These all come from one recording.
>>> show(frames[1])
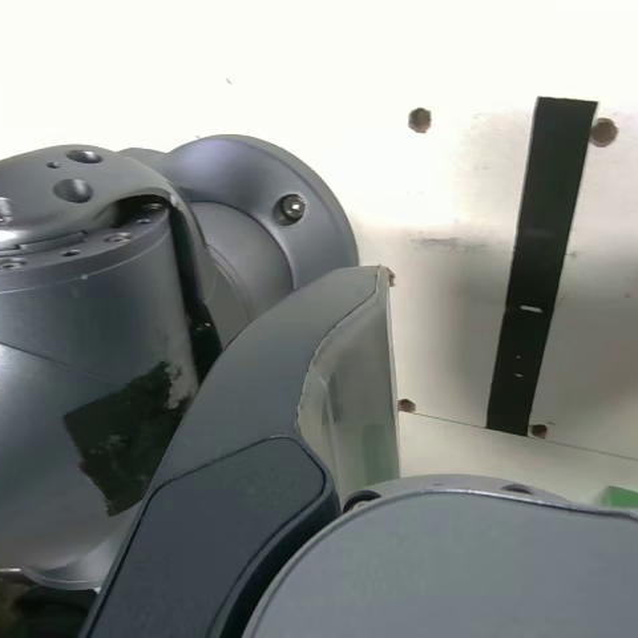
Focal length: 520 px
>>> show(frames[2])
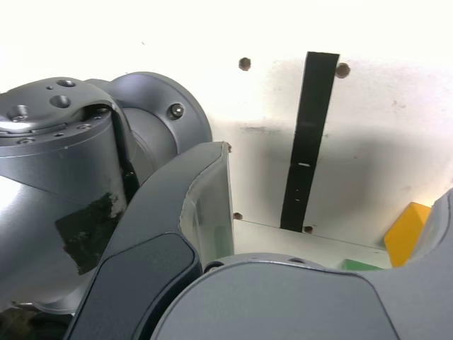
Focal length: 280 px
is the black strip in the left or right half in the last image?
Right

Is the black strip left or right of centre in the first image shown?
Right

